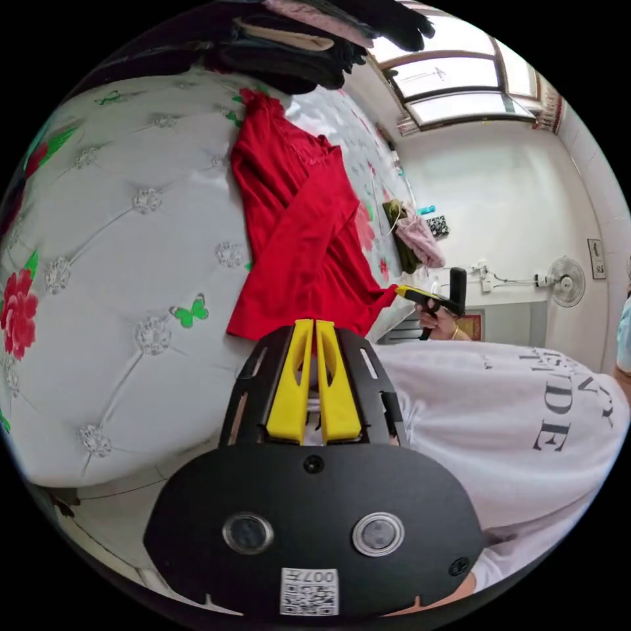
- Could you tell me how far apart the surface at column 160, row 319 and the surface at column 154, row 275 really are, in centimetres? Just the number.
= 4.0
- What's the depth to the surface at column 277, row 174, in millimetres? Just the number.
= 224
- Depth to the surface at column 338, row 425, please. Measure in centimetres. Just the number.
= 6.3
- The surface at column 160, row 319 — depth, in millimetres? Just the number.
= 124
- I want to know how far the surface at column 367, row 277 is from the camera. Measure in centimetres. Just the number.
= 40.8
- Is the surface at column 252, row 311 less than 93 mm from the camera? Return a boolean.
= false
